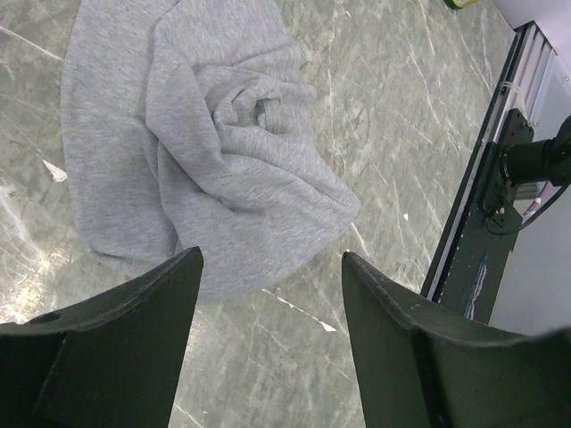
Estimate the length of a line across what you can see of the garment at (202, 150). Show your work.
Actual span ≈ 20.2 cm
Edge pixels: (64, 150), (315, 150)
Span in pixels = 315 − 64 = 251 px
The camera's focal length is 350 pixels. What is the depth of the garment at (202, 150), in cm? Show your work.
Distance from the camera = focal length × actual span ÷ span in pixels = 350 × 20.2 ÷ 251 = 28.2 cm
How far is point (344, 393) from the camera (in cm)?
39.9
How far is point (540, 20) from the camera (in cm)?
62.6
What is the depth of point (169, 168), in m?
0.271
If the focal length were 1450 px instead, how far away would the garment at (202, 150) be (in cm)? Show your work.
Distance from the camera = focal length × actual span ÷ span in pixels = 1450 × 20.2 ÷ 251 = 116.7 cm
